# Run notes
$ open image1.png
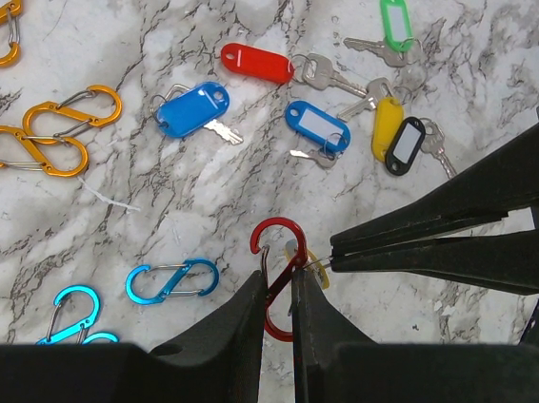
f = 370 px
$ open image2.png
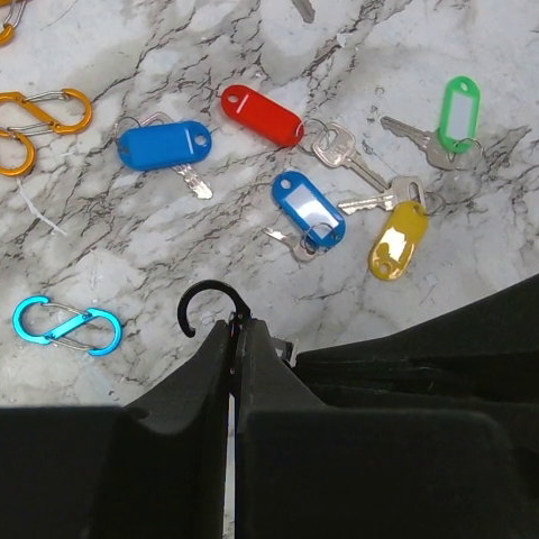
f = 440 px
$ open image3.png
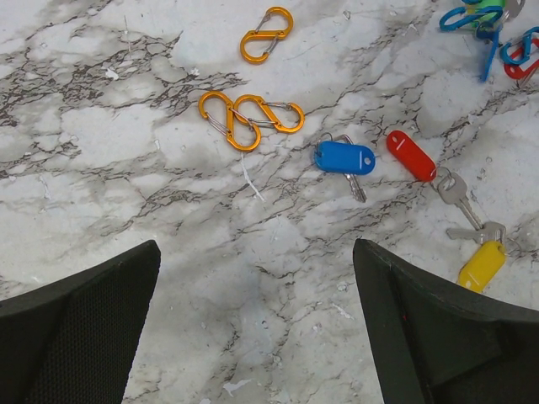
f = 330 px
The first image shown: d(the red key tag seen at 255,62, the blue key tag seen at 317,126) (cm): 6
